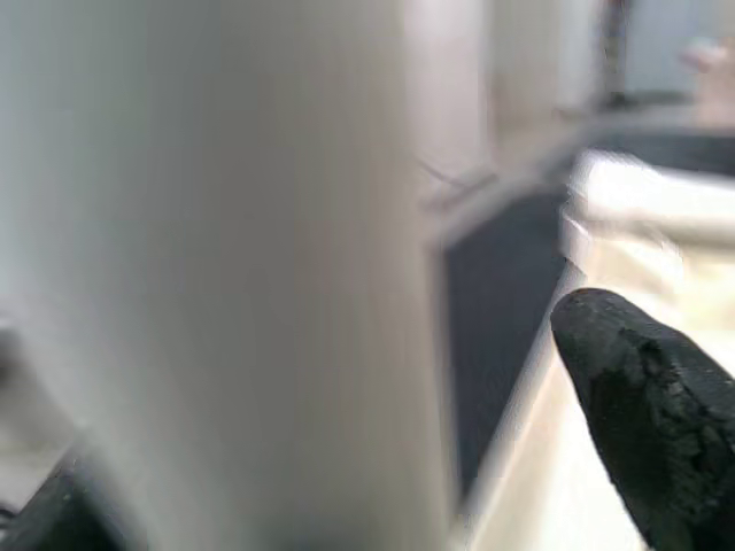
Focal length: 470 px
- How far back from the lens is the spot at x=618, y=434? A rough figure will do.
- 7cm
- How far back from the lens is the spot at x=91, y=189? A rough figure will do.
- 7cm
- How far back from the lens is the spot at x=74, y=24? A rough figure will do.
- 4cm
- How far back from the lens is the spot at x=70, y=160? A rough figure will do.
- 6cm
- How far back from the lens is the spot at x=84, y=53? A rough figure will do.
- 4cm
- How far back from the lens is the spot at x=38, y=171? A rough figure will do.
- 6cm
